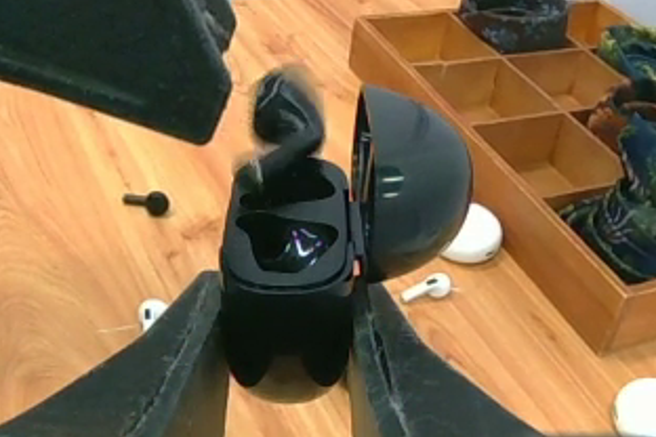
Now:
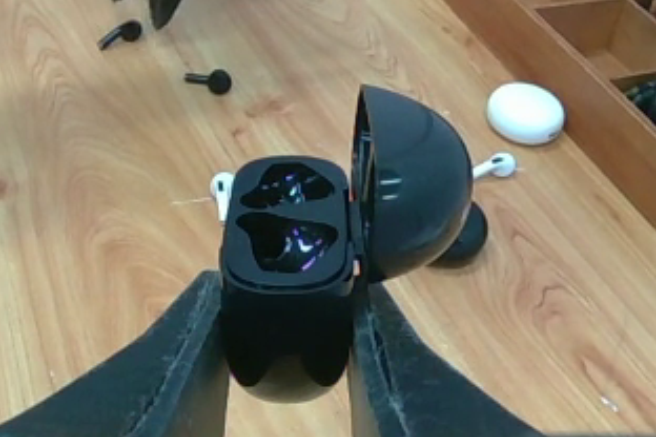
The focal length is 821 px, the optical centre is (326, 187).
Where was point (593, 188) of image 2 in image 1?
[531, 307]
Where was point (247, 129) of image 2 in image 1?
[182, 251]
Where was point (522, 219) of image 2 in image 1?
[456, 342]
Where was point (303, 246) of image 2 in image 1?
moved
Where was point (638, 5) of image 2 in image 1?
[576, 120]
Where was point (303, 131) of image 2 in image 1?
hidden
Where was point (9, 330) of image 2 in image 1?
out of view
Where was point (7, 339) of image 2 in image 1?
out of view
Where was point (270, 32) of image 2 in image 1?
[213, 150]
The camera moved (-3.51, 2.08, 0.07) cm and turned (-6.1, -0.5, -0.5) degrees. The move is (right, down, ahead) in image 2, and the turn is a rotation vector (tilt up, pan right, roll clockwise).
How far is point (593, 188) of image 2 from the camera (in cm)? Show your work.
Match in image 1: (531, 307)
Lens distortion: small
Corrected for the turn = (531, 307) rotated by (6.1, 0.5, 0.5) degrees = (536, 221)
Parallax in x = 536 - 593 = -57 px
Pixels from centre = 536 - 326 = 210 px
Depth = (focal length × move right - pixels from centre × move ahead) / parallax = (821 × (-3.51) - 210 × 0.07) / (-57) = (-2881.71 - 14.7) / (-57) = -2896.41 / (-57) = 50.8 cm
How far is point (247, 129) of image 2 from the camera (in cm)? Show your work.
Match in image 1: (182, 251)
Lens distortion: small
Corrected for the turn = (182, 251) rotated by (6.1, 0.5, 0.5) degrees = (190, 162)
Parallax in x = 190 - 247 = -57 px
Pixels from centre = 190 - 326 = -136 px
Depth = (focal length × move right - pixels from centre × move ahead) / parallax = (821 × (-3.51) - (-136) × 0.07) / (-57) = (-2881.71 - (-9.52)) / (-57) = -2872.19 / (-57) = 50.4 cm
